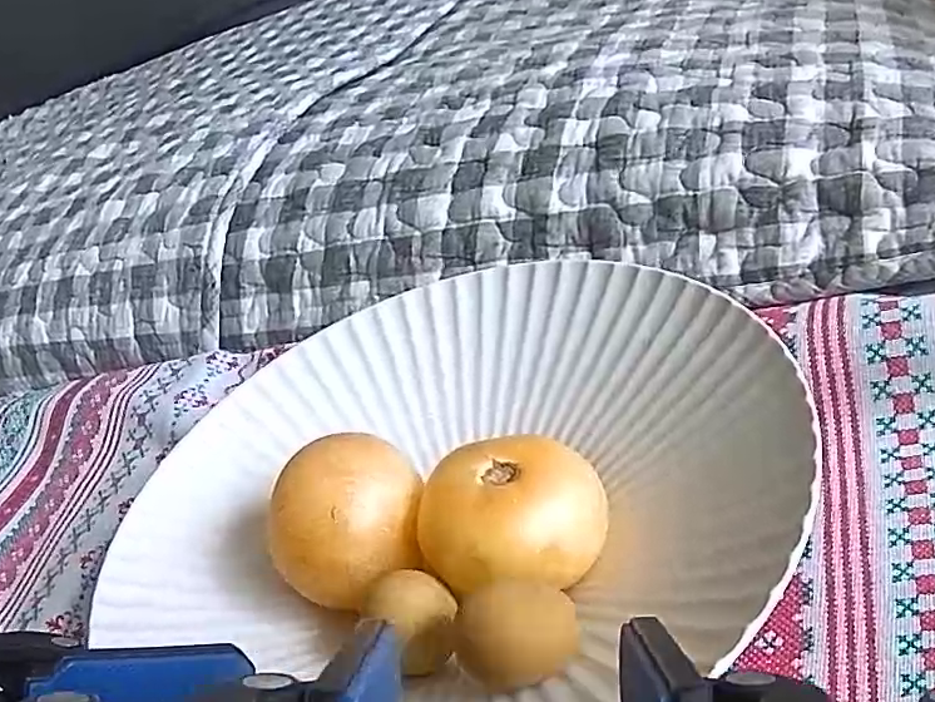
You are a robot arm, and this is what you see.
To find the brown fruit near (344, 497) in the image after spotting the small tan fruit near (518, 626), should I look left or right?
left
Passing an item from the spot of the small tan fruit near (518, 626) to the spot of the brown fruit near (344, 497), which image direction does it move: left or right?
left
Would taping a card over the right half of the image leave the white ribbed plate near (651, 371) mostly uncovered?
no
